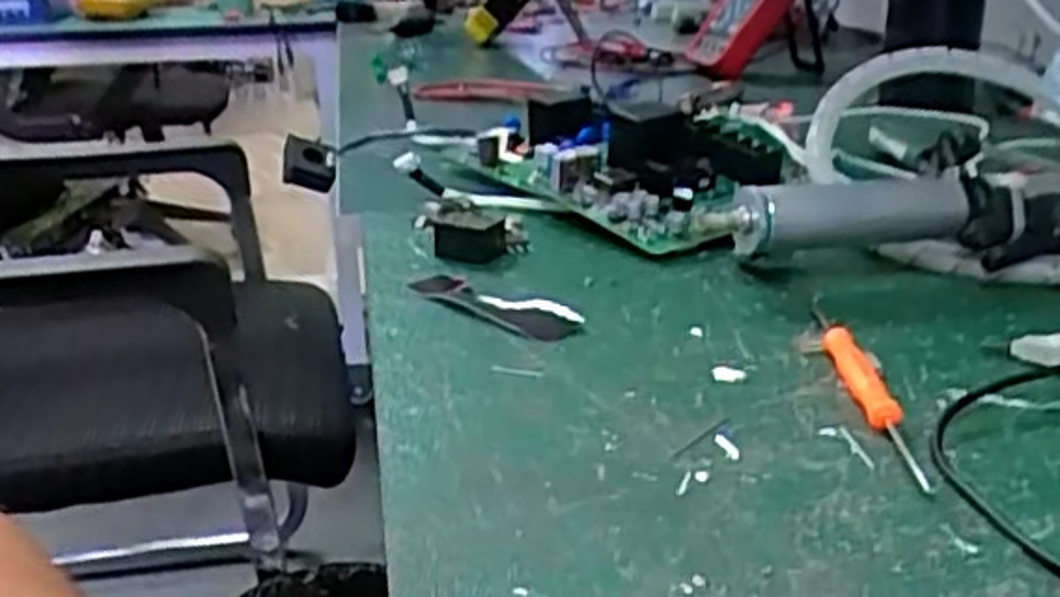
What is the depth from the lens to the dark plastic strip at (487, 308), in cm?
52.2
